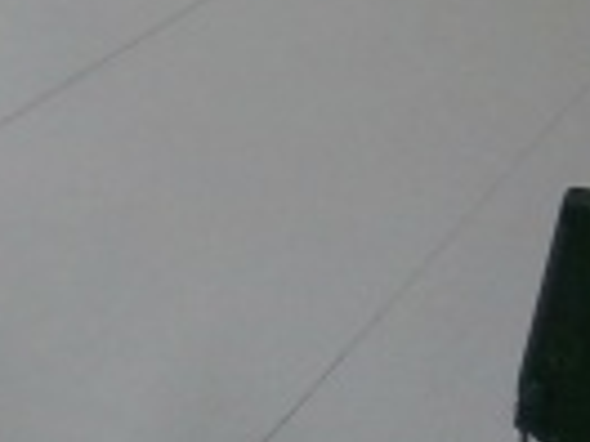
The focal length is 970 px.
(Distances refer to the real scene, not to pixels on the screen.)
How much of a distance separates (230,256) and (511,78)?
0.357 feet

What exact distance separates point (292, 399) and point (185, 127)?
0.080 meters

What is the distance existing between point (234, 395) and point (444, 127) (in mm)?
104

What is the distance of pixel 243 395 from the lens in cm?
17.1

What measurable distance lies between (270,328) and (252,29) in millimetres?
108

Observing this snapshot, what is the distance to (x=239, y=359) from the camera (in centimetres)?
17.7

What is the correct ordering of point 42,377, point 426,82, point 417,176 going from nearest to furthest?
point 42,377 → point 417,176 → point 426,82

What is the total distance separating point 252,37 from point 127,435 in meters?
0.135

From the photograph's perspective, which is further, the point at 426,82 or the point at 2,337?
the point at 426,82

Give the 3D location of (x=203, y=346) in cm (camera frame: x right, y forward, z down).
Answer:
(-1.7, 17.7, 2.3)

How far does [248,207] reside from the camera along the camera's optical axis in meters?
0.211

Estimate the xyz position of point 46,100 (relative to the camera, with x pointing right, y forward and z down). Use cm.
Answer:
(-5.8, 22.4, -2.9)

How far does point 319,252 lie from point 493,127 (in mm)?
70

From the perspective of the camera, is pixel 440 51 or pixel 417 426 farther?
pixel 440 51

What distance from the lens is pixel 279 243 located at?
0.205 metres

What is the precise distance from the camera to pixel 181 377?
0.171 m

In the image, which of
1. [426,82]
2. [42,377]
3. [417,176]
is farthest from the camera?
[426,82]

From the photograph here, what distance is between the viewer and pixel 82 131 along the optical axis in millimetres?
218

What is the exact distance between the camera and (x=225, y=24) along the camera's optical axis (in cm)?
26.6

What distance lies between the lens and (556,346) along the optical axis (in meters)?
0.098

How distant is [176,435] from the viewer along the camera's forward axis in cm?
16.1

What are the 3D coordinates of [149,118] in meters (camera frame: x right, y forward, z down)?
(-0.034, 0.227, -0.024)
